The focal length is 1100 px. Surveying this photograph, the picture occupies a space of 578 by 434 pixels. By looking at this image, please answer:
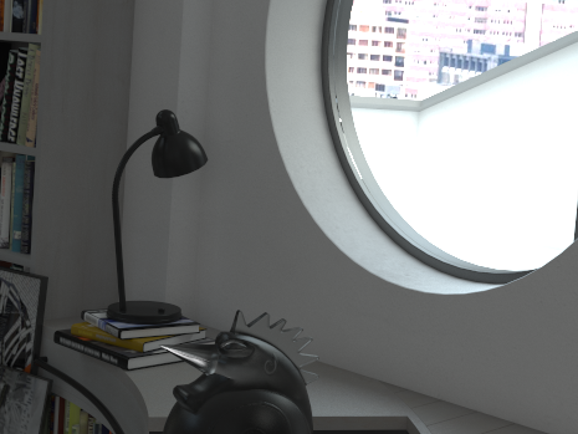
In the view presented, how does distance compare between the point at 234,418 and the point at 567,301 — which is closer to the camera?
the point at 234,418

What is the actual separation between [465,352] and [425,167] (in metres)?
20.6

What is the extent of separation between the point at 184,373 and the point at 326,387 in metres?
0.42

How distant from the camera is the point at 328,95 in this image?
12.6ft

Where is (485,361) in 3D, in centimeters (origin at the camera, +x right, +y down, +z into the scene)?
(55, 41, 308)

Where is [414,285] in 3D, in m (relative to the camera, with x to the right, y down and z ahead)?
(0.38, 0.21, 3.32)

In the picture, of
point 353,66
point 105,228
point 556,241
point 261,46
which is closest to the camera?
point 261,46

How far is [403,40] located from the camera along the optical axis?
1301 inches

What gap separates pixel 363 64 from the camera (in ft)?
109

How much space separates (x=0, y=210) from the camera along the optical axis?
405 cm

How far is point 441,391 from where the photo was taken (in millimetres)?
3197

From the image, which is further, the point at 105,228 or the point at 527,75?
the point at 527,75

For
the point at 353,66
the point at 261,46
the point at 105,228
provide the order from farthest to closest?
the point at 353,66
the point at 105,228
the point at 261,46

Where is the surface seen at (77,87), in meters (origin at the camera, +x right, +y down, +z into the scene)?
(-0.71, -0.44, 3.88)

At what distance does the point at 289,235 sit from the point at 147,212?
1.98 feet

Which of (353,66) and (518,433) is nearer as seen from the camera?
(518,433)

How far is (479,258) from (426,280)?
19.2 meters

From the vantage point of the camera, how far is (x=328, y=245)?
3515 millimetres

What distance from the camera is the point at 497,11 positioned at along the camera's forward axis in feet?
108

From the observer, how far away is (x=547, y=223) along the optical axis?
2271cm

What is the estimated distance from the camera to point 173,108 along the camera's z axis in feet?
12.6

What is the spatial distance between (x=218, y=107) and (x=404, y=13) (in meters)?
29.9

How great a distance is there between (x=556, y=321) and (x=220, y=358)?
3.28ft
